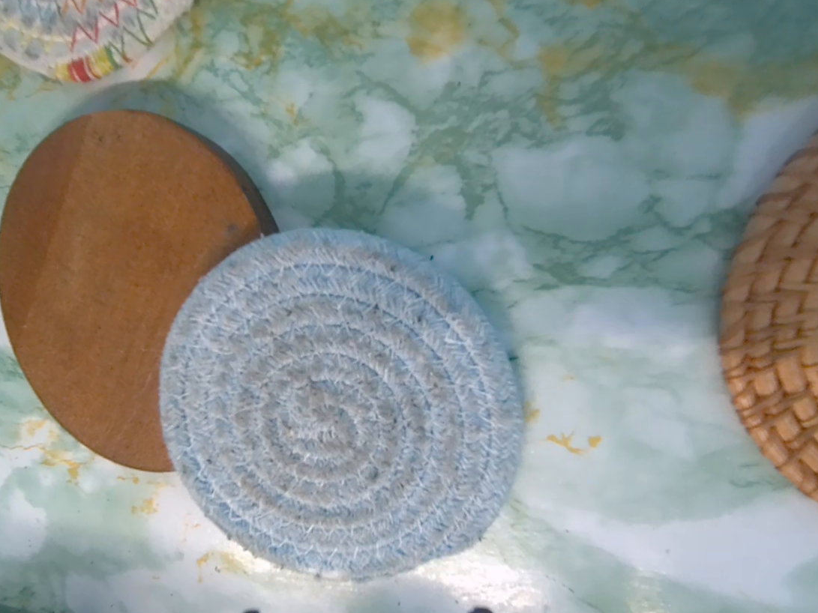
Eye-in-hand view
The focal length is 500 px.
To get the brown disc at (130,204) over to the grey-blue coaster at (340,405), would it have to go right or left in the image?
right
Toward the grey-blue coaster at (340,405) in the image: is the brown disc moved up or down?
down
is a 0.2m opening between the fingers too small for the grey-blue coaster at (340,405)? Yes or no?
no
